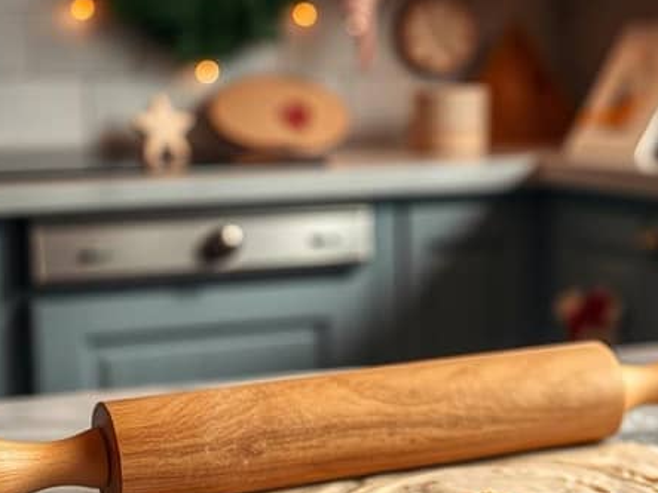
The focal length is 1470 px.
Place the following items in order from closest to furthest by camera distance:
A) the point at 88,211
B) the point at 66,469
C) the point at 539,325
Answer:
the point at 66,469
the point at 88,211
the point at 539,325

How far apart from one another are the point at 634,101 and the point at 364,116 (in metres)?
0.68

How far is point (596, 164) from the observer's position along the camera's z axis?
2.64 metres

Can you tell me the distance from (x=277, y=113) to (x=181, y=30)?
0.27m

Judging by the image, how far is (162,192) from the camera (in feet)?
7.86

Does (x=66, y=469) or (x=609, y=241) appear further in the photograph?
(x=609, y=241)

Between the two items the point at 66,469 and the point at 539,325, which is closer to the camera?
the point at 66,469

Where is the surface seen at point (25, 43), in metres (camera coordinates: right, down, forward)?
(-0.59, -0.39, 2.96)

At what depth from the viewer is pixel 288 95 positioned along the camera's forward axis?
116 inches

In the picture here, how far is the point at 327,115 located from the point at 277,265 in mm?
502

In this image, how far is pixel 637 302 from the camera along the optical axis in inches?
101

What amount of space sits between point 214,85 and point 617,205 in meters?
0.94

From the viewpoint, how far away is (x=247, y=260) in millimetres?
2479

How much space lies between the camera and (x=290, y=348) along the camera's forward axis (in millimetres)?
2576

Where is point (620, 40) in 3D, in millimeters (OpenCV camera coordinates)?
(608, -432, 3045)

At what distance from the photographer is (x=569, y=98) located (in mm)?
3406

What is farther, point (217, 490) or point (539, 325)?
point (539, 325)

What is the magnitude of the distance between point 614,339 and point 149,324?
2.72ft

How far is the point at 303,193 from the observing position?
251 centimetres

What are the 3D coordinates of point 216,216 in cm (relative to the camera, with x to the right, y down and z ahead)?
(-18, -5, 246)

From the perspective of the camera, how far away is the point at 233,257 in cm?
247

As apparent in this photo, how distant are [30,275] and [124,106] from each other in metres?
0.75

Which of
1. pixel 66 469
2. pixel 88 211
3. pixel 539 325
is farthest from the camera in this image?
pixel 539 325
